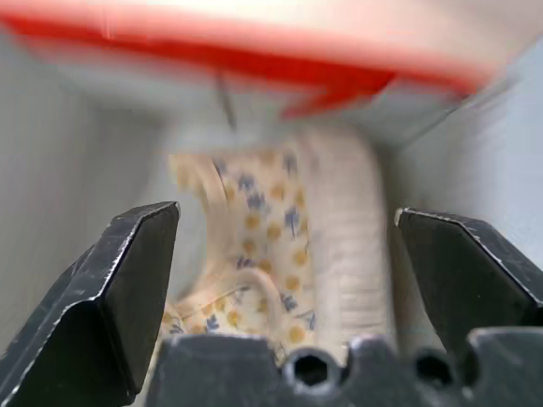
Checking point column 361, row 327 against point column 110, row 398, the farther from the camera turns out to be point column 361, row 327.
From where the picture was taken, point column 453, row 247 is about 0.079 m away.
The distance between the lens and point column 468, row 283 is 0.075 m.
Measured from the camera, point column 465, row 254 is 0.075 m away.
